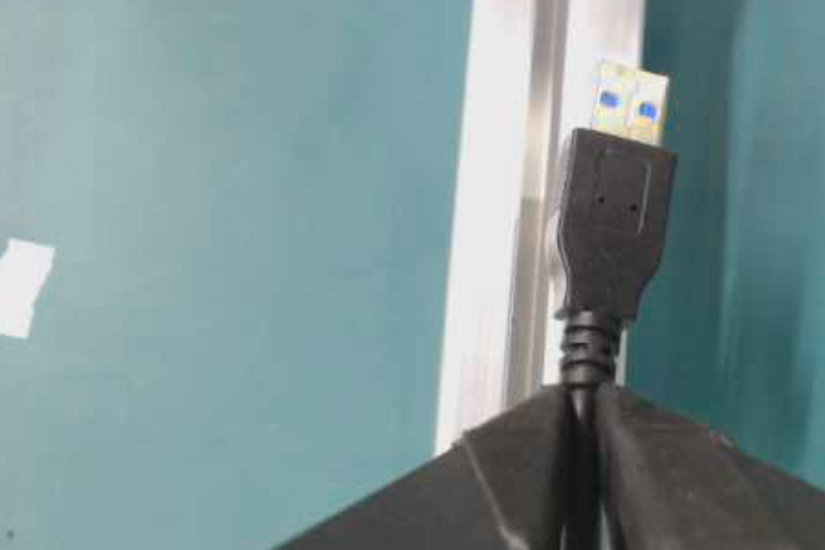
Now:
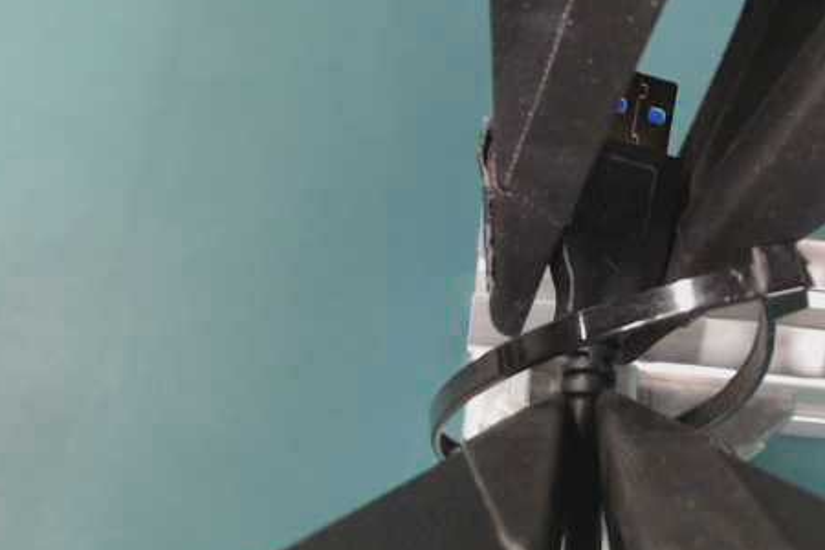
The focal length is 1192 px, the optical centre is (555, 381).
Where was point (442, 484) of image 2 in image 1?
on the gripper
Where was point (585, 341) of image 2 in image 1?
moved
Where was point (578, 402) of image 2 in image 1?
moved
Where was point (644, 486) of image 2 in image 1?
on the gripper
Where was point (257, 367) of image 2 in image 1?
out of view
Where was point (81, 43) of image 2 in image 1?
out of view
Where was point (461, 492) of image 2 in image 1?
on the gripper
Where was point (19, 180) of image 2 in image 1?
out of view
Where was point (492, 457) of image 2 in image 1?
on the gripper
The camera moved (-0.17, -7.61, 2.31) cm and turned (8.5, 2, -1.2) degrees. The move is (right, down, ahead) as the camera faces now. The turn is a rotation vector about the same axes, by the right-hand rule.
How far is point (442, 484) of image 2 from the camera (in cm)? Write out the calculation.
Same point in image 1: it moves with the camera, so can't triangulate
Estimated depth ≈ 11.3 cm
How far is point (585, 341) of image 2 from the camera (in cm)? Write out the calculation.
Same point in image 1: it moved, so can't triangulate
Estimated depth ≈ 14.0 cm
